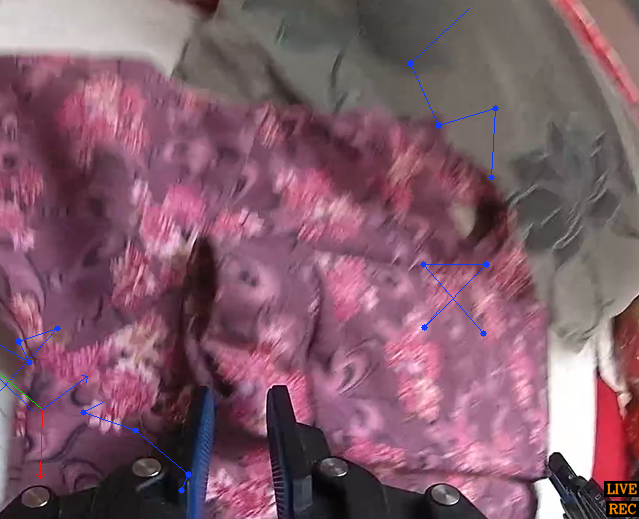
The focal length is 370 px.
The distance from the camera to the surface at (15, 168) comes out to 10 centimetres.
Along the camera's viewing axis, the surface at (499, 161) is 27 centimetres out.
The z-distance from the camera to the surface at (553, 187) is 29 centimetres.
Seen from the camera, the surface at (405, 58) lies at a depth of 23 centimetres.
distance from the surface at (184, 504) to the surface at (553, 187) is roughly 36 centimetres
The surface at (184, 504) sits 6 centimetres from the camera.
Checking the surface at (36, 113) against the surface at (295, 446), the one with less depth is the surface at (295, 446).
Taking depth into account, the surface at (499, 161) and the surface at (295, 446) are 28 centimetres apart.
